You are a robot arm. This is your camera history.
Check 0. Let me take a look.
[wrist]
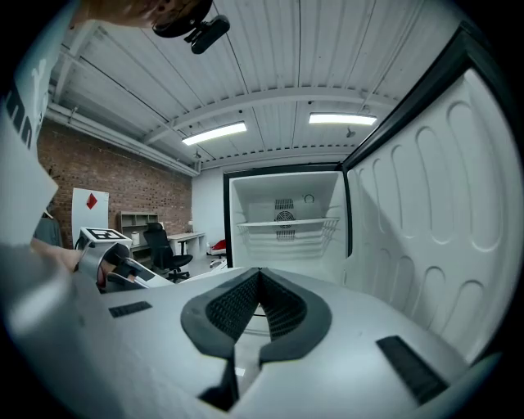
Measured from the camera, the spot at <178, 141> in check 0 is 235.1 centimeters away.
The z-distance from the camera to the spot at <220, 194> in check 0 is 369.0 centimeters.
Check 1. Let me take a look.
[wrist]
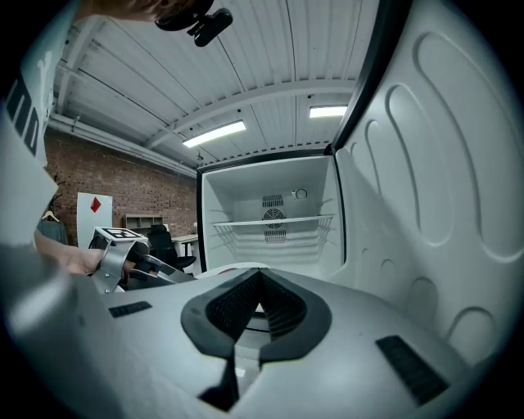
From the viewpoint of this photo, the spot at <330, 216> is 31.3 centimeters away.
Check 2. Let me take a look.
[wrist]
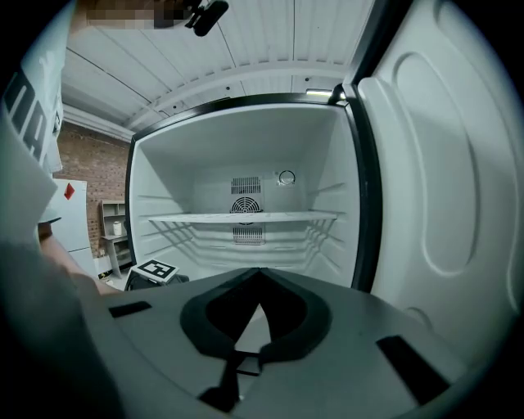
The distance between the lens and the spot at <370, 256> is 9.5 centimeters.
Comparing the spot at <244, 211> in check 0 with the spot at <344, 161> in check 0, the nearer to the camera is the spot at <344, 161> in check 0.
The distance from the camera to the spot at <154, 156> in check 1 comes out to 211.0 centimeters.
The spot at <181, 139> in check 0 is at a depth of 188.7 centimeters.
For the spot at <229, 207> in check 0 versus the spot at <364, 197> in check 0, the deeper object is the spot at <229, 207> in check 0.
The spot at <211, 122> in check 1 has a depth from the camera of 200.4 centimeters.
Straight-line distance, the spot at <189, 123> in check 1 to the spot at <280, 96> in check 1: 153.7 centimeters.
